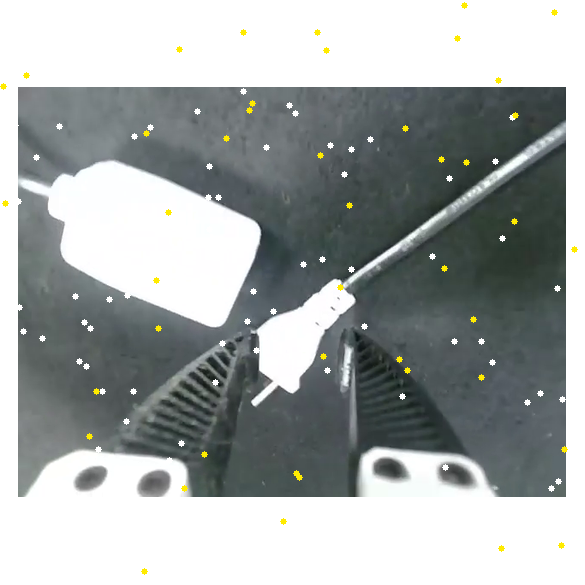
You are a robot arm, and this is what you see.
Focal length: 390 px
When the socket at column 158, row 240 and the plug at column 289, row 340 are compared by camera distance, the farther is the plug.
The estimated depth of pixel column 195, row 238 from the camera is 4.1 inches.
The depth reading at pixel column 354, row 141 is 4.2 inches.
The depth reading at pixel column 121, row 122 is 4.3 inches.
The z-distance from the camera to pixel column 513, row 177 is 4.3 inches.
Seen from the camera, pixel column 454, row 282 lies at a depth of 4.9 inches.
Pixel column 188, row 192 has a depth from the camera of 4.4 inches.
